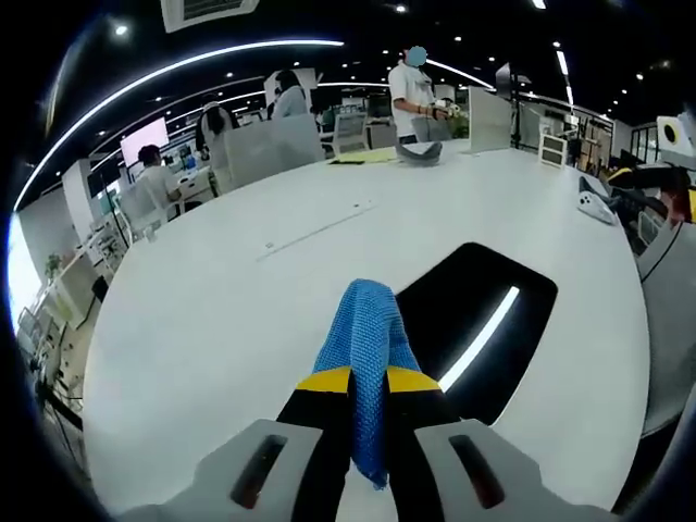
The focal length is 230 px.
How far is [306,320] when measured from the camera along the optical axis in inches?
9.41

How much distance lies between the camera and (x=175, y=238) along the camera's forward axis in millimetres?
492

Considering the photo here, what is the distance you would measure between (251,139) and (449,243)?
0.956 meters

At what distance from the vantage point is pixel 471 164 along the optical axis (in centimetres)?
75.8

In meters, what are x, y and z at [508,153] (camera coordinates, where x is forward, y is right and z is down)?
(1.050, 0.882, -0.673)

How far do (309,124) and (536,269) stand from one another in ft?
3.608

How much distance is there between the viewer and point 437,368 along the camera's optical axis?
175mm

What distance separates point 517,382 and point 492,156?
3.802ft

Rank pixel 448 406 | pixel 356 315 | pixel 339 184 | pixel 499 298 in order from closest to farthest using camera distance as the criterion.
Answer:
pixel 448 406 < pixel 356 315 < pixel 499 298 < pixel 339 184

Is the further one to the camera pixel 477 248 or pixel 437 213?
pixel 437 213

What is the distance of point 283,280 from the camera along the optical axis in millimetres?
299

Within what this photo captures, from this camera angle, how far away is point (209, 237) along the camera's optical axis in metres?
0.448

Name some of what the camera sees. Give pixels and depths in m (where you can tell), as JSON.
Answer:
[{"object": "dark mirror", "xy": [479, 326]}, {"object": "blue cleaning cloth", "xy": [364, 337], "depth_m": 0.114}, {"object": "white table", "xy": [218, 314], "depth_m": 0.253}]

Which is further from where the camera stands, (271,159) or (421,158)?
(271,159)

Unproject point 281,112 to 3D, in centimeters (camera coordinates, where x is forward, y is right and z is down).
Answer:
(168.5, -74.3, -142.0)

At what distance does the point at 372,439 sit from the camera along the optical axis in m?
0.078

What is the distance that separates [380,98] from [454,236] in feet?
20.624

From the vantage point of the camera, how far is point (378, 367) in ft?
0.328
